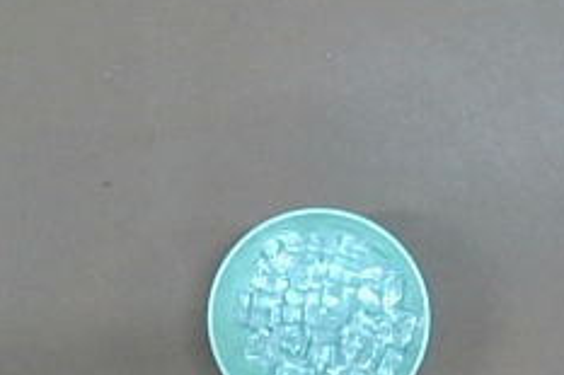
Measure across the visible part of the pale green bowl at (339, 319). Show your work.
Physical size ≈ 13.6 cm
Opposite edges: (209, 319), (429, 319)
Apparent size = 429 − 209 = 220 px
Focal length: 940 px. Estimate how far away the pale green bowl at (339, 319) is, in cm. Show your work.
Distance = focal length × physical size ÷ apparent size = 940 × 13.6 ÷ 220 = 58.1 cm
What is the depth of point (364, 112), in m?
0.610
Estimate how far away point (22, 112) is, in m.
0.609
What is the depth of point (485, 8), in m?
0.605
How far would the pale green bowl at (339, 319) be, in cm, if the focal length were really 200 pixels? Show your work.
Distance = focal length × physical size ÷ apparent size = 200 × 13.6 ÷ 220 = 12.4 cm
